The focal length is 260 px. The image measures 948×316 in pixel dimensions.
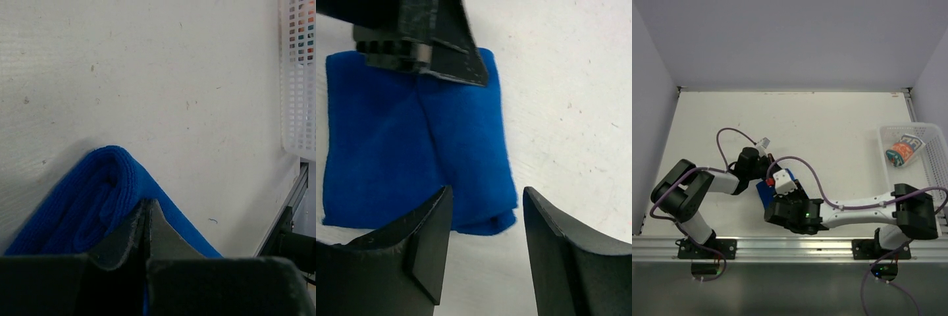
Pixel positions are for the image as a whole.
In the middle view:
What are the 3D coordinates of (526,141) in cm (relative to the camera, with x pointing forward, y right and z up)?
(27.2, 5.6, 1.8)

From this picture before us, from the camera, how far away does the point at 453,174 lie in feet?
0.69

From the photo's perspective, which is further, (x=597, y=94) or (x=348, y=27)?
(x=597, y=94)

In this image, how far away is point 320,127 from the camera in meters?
0.23

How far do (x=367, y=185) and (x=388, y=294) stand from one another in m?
0.17

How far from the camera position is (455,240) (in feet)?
0.79

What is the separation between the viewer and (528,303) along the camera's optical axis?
248mm

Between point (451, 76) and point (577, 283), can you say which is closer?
point (577, 283)

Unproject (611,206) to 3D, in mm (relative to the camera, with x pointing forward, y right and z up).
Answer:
(286, 158, -55)

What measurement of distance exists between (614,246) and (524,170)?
204mm

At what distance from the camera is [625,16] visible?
1.083ft

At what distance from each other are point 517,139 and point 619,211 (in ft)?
0.49

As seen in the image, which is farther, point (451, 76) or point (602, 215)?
point (602, 215)

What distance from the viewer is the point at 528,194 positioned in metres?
0.13

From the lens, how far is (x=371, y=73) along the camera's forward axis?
222 mm

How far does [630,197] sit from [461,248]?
207mm

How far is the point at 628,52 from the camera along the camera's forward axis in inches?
12.71
